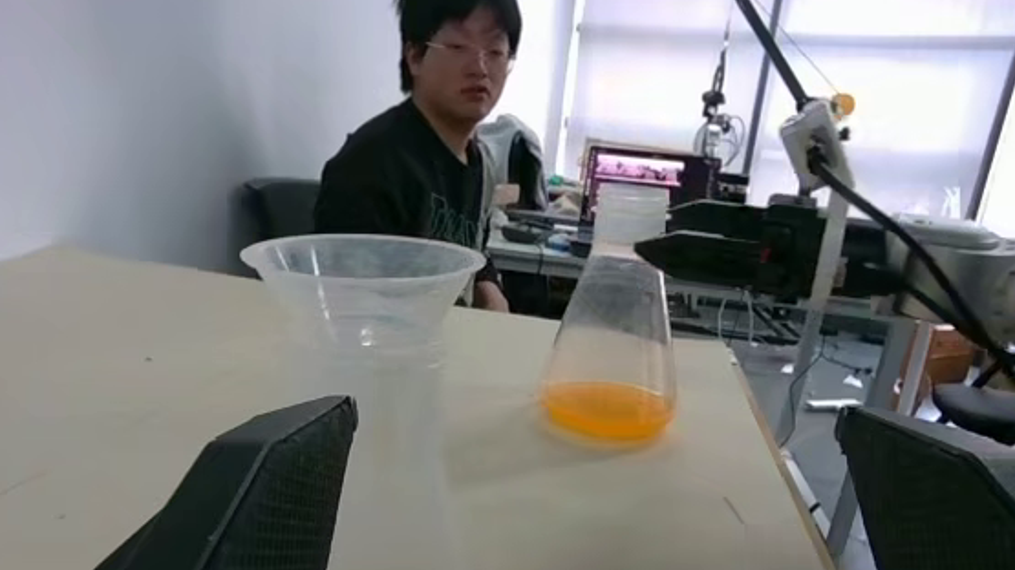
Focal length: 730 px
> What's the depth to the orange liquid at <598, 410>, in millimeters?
435 mm.
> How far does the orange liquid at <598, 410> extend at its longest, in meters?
0.080 m.
